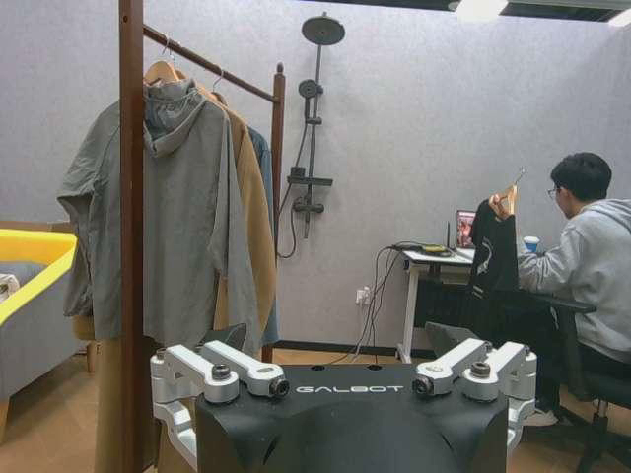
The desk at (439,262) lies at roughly 1.93m from the camera.
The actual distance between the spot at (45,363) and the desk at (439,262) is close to 1.86m.
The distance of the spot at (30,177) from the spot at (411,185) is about 2.35m.
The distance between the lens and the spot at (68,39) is 2.38m.
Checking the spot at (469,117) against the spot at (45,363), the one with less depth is the spot at (45,363).
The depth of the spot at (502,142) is 2.35m.
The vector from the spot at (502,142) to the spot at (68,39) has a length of 2.74m.
